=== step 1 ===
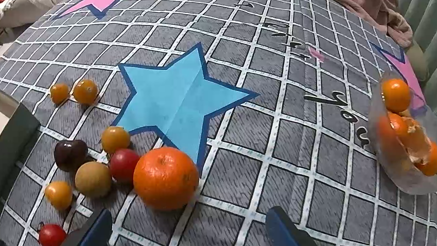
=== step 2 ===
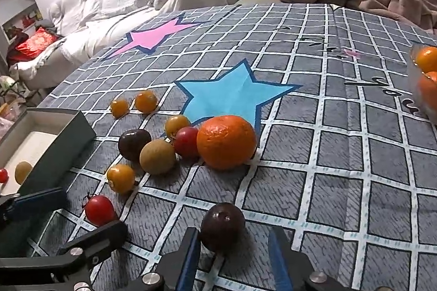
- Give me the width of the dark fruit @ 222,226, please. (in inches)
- 0.9 inches
